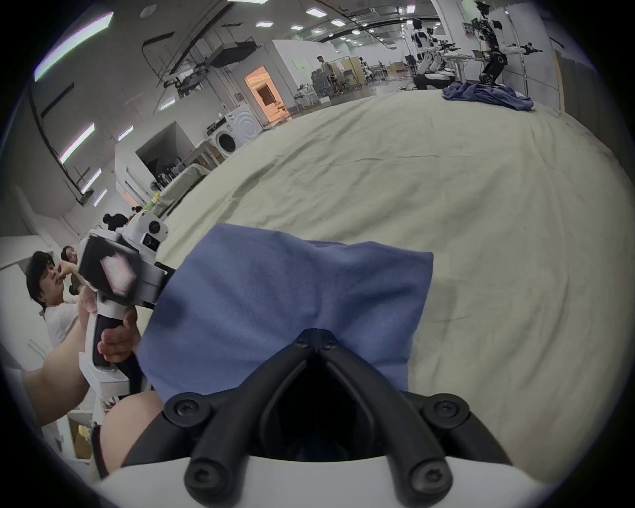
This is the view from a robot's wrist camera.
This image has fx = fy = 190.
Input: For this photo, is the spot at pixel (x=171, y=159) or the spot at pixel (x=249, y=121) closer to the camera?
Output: The spot at pixel (x=249, y=121).
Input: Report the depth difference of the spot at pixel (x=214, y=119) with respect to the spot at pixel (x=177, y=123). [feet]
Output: Approximately 3.5 feet.
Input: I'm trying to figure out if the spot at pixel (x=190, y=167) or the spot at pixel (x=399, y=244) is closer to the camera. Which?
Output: The spot at pixel (x=399, y=244).
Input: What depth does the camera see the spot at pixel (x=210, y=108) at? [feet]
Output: Approximately 16.6 feet.
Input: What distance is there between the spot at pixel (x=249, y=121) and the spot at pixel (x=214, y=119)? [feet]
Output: Approximately 17.5 feet.
